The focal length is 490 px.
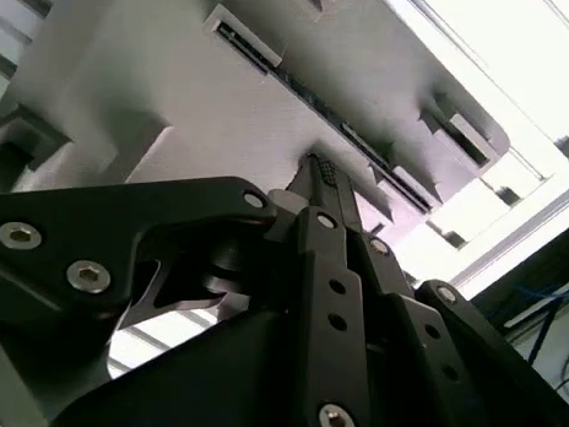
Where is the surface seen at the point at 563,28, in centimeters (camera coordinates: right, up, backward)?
(13.2, 8.7, -22.7)

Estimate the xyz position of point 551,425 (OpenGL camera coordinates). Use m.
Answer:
(0.050, -0.040, -0.089)

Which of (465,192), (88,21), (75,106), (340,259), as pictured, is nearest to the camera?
(340,259)

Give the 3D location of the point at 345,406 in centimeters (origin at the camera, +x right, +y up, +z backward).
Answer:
(0.9, -2.8, -6.9)

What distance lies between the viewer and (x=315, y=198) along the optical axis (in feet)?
0.470

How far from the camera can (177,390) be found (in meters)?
0.068

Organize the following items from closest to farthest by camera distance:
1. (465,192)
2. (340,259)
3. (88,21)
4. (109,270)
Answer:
(109,270), (340,259), (88,21), (465,192)

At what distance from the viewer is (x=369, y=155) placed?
9.59 inches

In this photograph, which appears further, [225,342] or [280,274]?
[280,274]

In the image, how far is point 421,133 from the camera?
9.89 inches

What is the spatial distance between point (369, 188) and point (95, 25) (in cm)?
16.1

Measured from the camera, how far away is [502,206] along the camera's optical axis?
27.9cm

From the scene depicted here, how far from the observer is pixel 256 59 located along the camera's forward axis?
0.698 ft

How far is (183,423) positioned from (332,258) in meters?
0.054

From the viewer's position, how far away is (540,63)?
236 millimetres

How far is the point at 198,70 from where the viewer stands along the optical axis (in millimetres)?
239

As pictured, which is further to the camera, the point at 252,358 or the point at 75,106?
the point at 75,106

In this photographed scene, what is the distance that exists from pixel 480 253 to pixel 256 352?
249mm

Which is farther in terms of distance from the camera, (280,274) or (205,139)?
(205,139)

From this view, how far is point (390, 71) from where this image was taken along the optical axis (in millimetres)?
236

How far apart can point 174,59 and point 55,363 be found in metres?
0.192

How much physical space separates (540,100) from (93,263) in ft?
0.790
